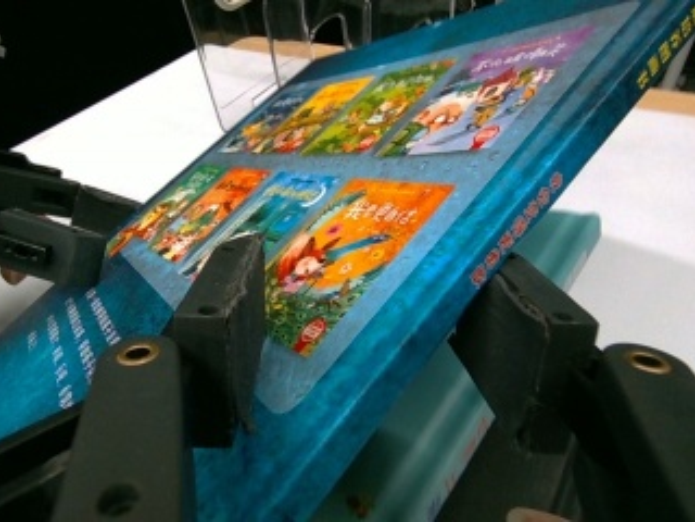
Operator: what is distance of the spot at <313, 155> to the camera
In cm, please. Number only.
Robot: 18.3
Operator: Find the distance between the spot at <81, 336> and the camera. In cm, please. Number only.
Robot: 17.3
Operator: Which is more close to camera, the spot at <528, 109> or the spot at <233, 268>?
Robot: spot at <233, 268>
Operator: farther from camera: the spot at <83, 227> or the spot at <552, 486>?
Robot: spot at <83, 227>
